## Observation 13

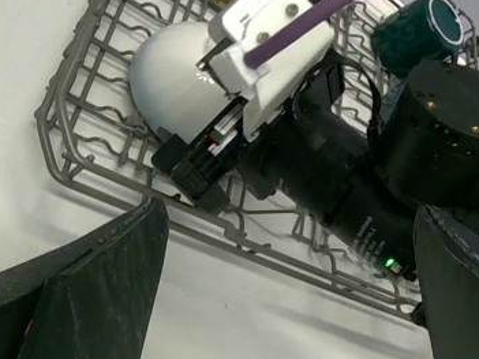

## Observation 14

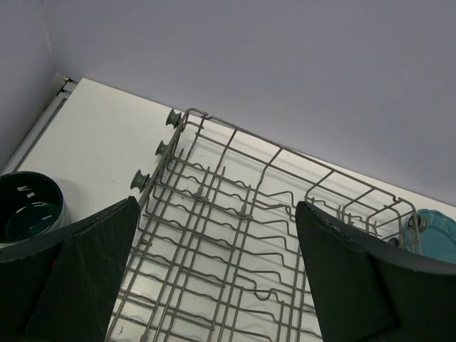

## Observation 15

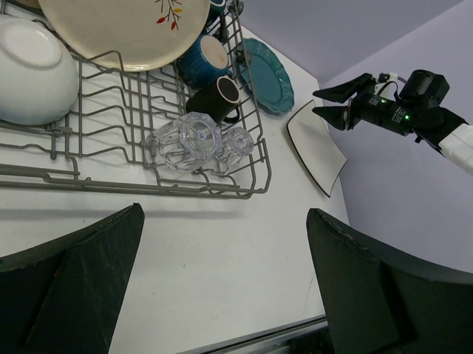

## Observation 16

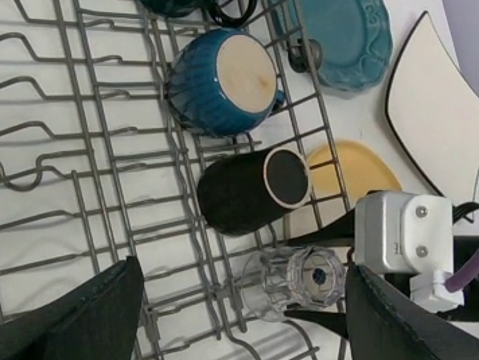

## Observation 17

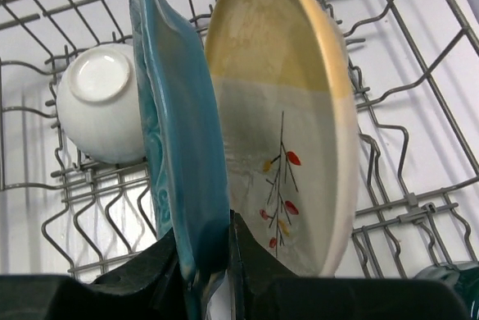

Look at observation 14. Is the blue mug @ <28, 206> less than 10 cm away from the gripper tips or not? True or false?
False.
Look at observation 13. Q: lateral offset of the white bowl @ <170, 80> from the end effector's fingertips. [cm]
10.5 cm to the left, more or less.
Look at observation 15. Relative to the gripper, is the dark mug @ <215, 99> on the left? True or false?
True.
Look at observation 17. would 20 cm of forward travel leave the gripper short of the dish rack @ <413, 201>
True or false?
False.
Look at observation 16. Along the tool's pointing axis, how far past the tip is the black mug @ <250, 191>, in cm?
Approx. 18.4 cm.
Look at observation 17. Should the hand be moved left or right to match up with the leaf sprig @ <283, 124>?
I'm going with right.
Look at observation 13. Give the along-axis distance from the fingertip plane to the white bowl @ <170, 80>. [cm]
I'd say 22.1 cm.
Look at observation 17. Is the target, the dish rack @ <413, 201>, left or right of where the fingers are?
right
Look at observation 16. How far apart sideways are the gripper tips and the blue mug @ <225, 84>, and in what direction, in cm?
Should be 2.6 cm to the left.
